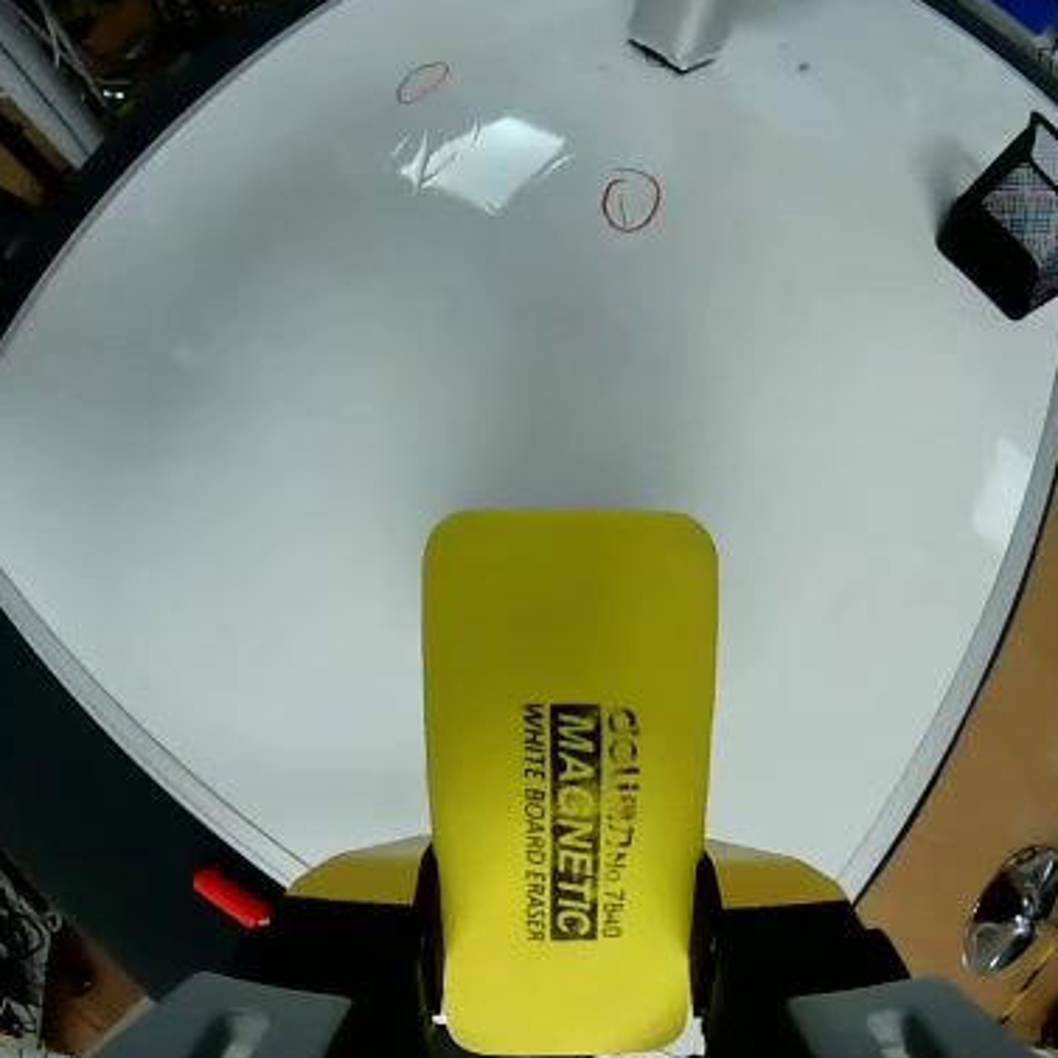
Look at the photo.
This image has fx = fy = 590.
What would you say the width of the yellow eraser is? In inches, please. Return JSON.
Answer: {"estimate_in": 2}
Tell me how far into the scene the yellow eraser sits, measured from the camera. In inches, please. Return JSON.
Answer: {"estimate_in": 3}
